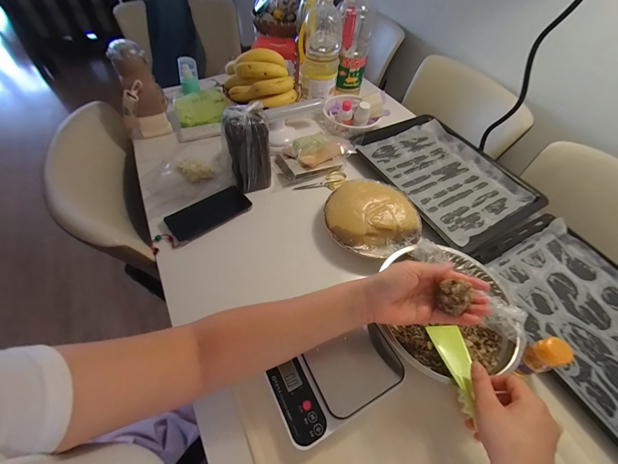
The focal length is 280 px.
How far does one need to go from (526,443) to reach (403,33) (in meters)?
1.13

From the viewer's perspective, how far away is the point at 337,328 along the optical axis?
0.35 meters

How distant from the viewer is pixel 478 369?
337mm

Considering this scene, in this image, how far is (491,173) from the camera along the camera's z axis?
0.69 m

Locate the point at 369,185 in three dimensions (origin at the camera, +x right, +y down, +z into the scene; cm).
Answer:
(12.2, -9.4, 56.5)

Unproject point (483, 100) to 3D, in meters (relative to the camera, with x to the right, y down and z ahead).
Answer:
(0.652, -0.489, 1.041)

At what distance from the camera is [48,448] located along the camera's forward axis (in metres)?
0.20

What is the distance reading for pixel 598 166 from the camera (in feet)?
2.06

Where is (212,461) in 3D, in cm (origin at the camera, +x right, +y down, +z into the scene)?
(-11.9, 28.2, 34.3)

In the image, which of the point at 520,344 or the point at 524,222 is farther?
the point at 524,222

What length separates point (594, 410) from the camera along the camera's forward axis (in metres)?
0.41

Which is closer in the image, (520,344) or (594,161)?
(520,344)

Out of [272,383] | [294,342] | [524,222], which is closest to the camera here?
[294,342]

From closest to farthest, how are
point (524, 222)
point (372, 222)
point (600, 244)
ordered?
point (372, 222) → point (524, 222) → point (600, 244)

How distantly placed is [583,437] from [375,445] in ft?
1.05

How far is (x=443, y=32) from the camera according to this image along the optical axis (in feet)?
3.73

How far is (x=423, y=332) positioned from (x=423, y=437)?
0.441 ft

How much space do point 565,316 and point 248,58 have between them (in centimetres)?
81.7

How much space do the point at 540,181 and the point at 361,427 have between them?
2.394ft

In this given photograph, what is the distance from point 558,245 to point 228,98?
2.674 feet

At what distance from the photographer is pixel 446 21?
1.11 m

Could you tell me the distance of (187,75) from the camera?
71.3cm

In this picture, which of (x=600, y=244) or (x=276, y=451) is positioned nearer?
(x=276, y=451)
